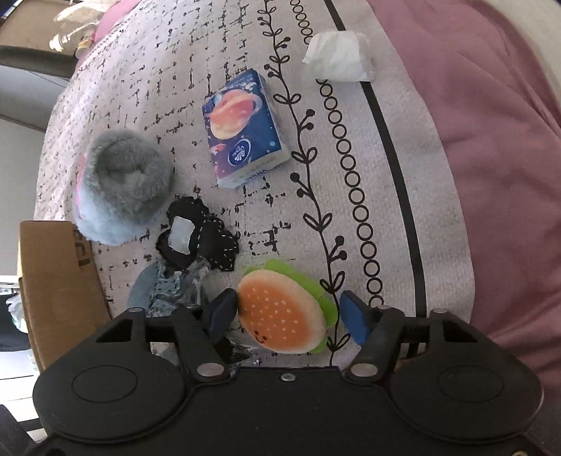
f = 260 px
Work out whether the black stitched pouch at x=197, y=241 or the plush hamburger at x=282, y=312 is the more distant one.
The black stitched pouch.
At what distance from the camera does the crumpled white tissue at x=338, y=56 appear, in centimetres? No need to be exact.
13 cm.
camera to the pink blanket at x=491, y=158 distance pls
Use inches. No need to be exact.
4 in.
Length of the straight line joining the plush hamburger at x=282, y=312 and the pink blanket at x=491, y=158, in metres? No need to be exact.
0.14 m.
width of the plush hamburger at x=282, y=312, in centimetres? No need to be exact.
5 cm.
